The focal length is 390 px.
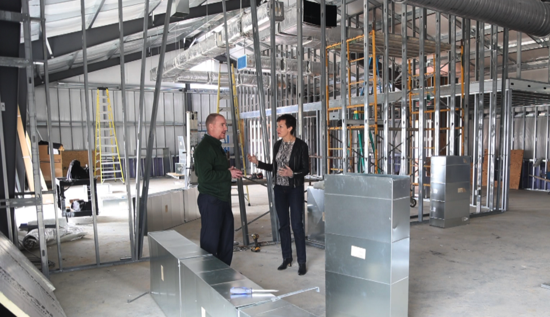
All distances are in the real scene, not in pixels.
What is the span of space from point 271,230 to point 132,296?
2614mm

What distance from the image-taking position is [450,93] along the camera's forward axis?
771cm

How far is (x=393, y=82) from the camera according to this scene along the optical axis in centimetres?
948

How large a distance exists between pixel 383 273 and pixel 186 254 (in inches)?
57.2

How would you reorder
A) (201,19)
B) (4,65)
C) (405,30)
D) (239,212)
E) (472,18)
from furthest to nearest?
1. (201,19)
2. (239,212)
3. (405,30)
4. (472,18)
5. (4,65)

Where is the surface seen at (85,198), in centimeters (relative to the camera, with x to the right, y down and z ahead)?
(-418, 89, 856)

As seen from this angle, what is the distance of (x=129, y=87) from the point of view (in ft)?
53.0

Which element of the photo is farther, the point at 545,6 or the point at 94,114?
the point at 94,114

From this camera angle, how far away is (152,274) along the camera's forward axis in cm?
368

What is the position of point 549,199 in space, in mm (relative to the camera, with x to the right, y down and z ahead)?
(6750, 1014, 9523)

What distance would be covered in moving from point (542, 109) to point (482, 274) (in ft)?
30.3

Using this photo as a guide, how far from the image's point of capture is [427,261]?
476 cm

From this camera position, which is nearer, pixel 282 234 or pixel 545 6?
pixel 282 234

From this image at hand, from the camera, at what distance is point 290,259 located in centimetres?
444

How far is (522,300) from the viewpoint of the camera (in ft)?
11.7

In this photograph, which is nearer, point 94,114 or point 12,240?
point 12,240

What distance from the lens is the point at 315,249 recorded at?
5348mm

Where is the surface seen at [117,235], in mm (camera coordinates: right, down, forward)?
(-2547, 1248, 6254)

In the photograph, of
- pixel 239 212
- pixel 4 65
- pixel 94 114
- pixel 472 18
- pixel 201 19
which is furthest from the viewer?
pixel 94 114

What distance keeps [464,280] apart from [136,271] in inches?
142

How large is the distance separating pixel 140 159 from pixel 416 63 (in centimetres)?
861

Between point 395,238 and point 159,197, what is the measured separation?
4697mm

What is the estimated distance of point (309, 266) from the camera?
452cm
